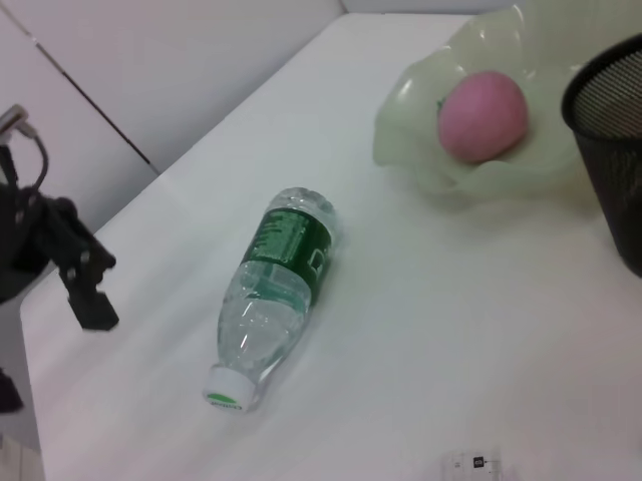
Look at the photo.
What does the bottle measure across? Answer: That'd be about 5.9 centimetres.
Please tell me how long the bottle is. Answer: 17.8 centimetres, roughly.
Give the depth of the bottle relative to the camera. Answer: Its depth is about 42.2 centimetres.
